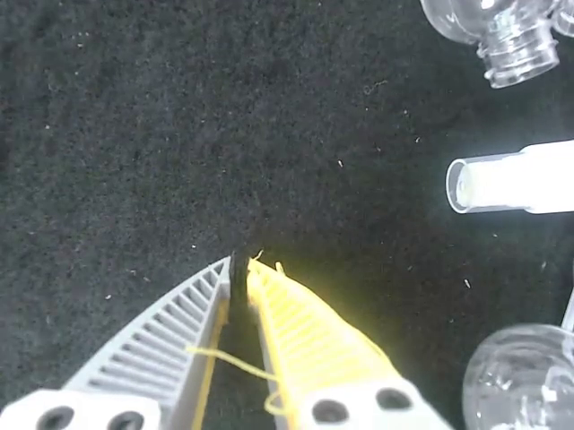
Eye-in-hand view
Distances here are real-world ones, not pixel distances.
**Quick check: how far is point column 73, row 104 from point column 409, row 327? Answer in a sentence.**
The distance is about 15.1 centimetres.

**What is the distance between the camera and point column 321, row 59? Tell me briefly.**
15.7 centimetres, roughly.

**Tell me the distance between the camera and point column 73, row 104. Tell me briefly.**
15.3 centimetres from the camera.

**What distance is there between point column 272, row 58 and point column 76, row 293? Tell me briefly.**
About 11.4 centimetres, straight-line.

